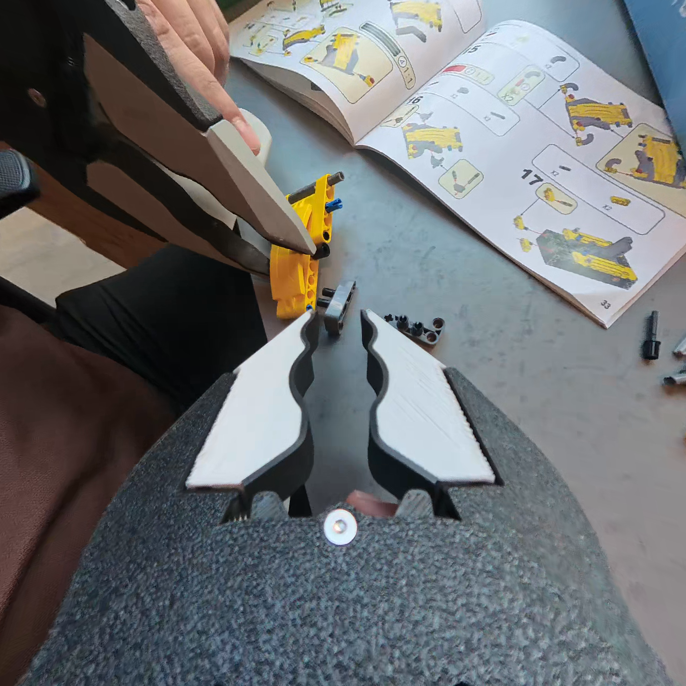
In camera coordinates, point (340,333) has a depth of 16 centimeters.
Point (127,333) lies at roughly 31 centimeters from the camera.
Relative to the camera, point (391,100) sits at a depth of 19 centimeters.
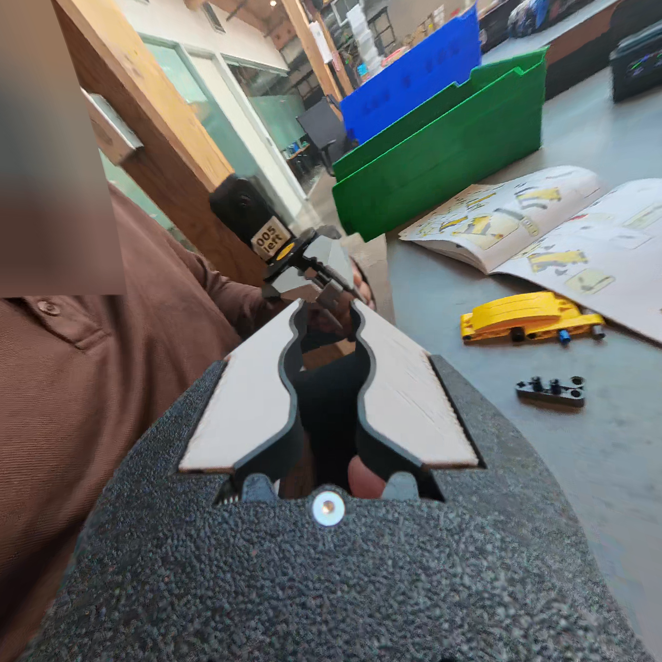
In camera coordinates, point (431,514) has a depth of 5 centimeters.
Point (48,359) lies at roughly 18 centimeters from the camera.
Relative to the camera, point (319,414) sits at a depth of 40 centimeters.
